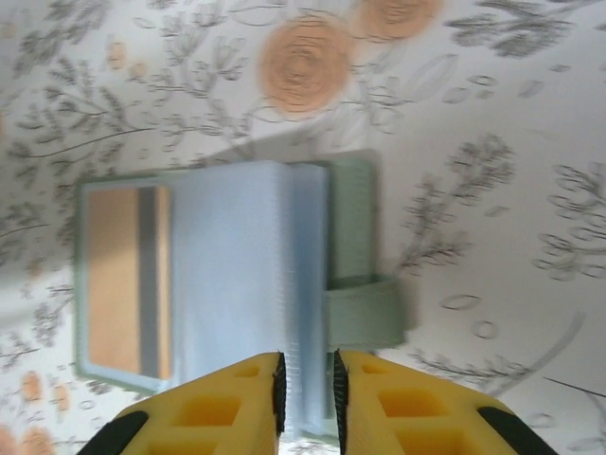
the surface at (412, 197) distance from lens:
128 mm
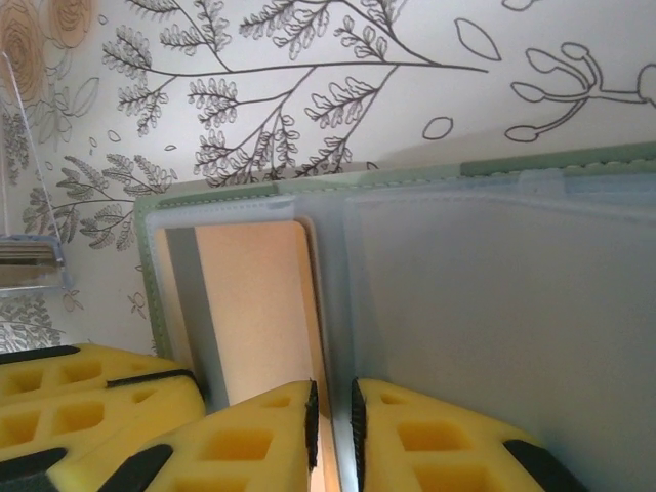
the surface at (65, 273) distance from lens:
167 mm
